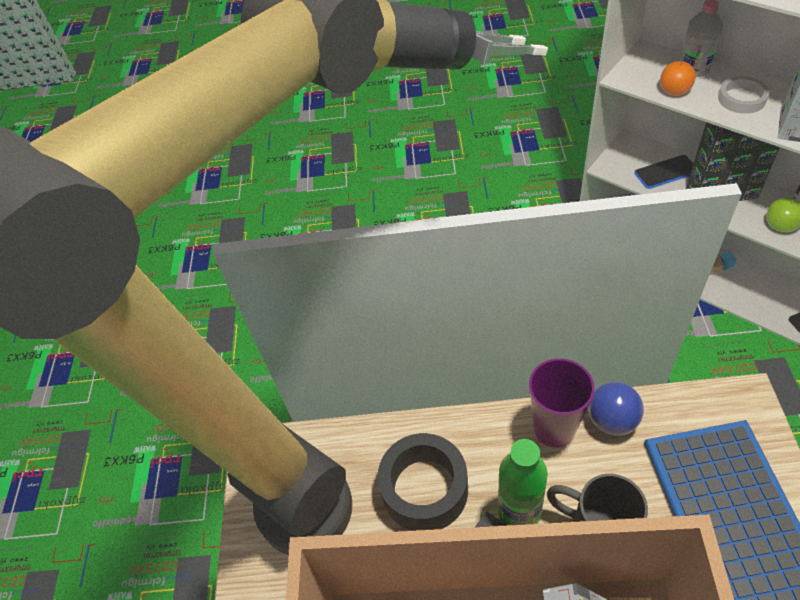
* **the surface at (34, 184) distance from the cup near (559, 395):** 27.2 inches
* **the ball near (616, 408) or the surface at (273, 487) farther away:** the ball near (616, 408)
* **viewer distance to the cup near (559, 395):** 35.2 inches
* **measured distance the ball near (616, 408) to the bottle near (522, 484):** 7.4 inches
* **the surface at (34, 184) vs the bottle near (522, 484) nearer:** the surface at (34, 184)
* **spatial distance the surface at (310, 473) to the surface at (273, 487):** 1.8 inches
